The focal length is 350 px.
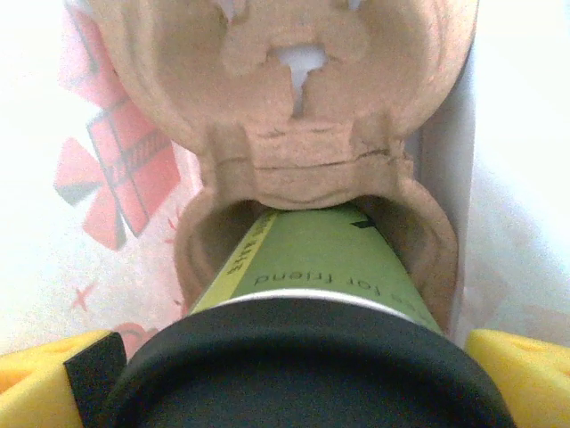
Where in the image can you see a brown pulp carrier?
[294, 107]

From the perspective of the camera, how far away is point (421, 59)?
110mm

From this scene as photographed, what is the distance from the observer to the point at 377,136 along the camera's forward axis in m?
0.119

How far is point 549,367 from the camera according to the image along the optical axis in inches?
2.65

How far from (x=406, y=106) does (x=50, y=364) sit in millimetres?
119

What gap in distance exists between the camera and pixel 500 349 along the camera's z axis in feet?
0.255

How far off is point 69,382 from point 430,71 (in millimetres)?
128

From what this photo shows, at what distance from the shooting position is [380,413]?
0.054 meters

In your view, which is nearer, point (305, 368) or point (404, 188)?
point (305, 368)

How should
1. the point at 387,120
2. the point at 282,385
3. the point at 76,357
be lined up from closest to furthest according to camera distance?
the point at 282,385 → the point at 76,357 → the point at 387,120

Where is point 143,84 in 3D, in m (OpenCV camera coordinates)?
(-0.048, -0.045, 0.117)

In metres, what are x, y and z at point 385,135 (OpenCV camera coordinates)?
(0.034, -0.028, 0.118)

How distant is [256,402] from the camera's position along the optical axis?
0.054 metres

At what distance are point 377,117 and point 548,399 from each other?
0.289 ft

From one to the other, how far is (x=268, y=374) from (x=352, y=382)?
0.54 inches

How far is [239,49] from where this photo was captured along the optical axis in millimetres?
130

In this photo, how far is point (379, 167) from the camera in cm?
12.0

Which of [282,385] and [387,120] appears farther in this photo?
[387,120]
